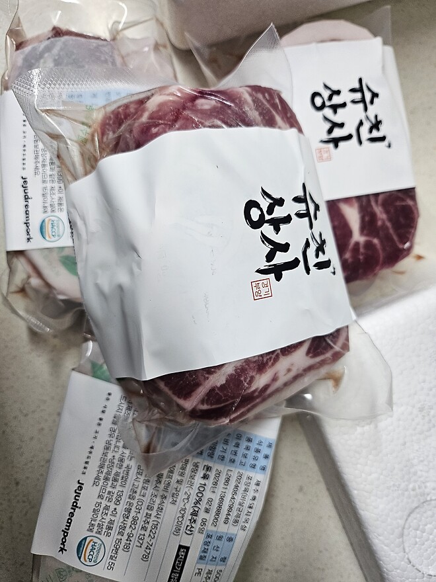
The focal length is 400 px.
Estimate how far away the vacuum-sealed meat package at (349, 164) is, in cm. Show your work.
Endpoints: (309, 22), (352, 299)
Actual size ≈ 19.2 cm
Size in pixels = √((352 - 309)² + (299 - 22)²) = 280 px
Depth = focal length · actual size / size in pixels = 400 · 19.2 / 280 = 27.4 cm
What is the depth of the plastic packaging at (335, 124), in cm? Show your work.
Endpoints: (299, 26), (362, 316)
Actual size ≈ 20.3 cm
Size in pixels = √((362 - 299)² + (316 - 26)²) = 297 px
Depth = focal length · actual size / size in pixels = 400 · 20.3 / 297 = 27.3 cm
